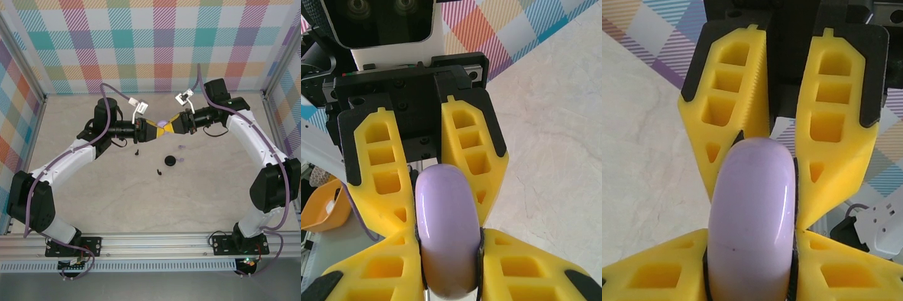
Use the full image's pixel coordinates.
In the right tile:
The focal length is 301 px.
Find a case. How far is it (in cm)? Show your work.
Pixel: (752, 224)
Edge pixels: (708, 224), (794, 227)
Size in the image = √((794 - 708)² + (227 - 224)²) = 86 px
Physical size ≈ 1.9 cm
Distance = focal length · physical size / size in the image = 301 · 1.9 / 86 = 6.6 cm
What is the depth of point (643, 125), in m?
0.52
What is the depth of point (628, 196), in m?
0.41
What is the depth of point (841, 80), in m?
0.10
